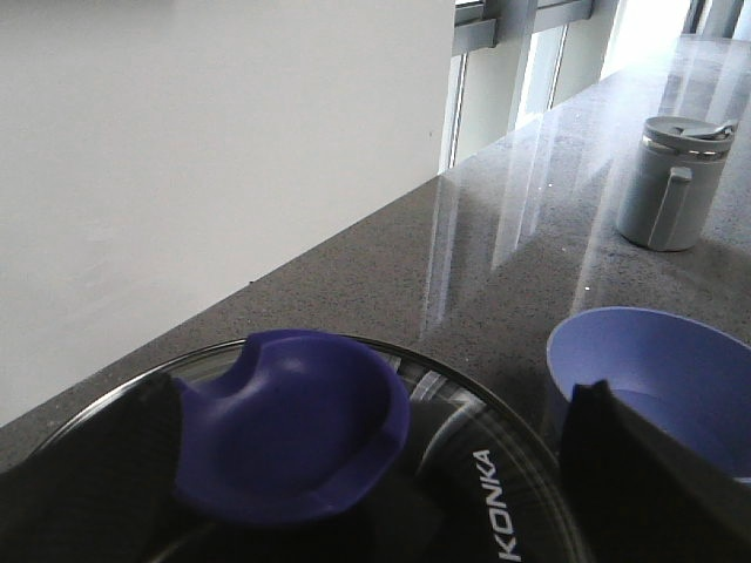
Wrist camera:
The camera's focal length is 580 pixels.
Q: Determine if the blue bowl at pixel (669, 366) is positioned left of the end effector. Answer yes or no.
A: no
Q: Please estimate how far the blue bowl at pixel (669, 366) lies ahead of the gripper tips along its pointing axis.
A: approx. 9.8 inches
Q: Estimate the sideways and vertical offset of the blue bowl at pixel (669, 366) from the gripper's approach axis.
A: 8.1 inches right, 5.5 inches down
